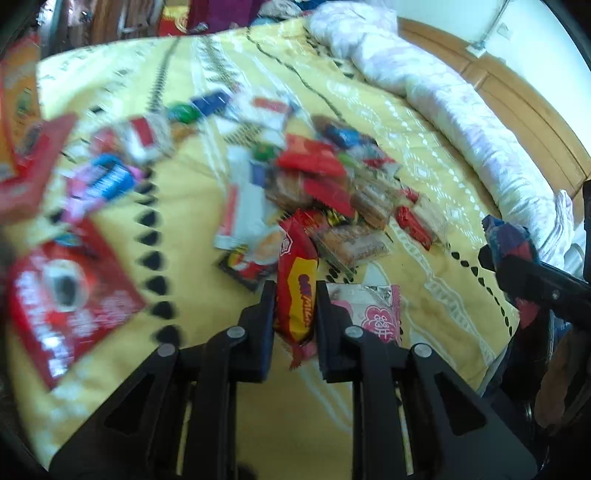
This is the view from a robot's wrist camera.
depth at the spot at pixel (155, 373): 2.1 inches.
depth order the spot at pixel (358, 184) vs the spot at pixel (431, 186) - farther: The spot at pixel (431, 186).
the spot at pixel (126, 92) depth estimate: 9.0 inches.
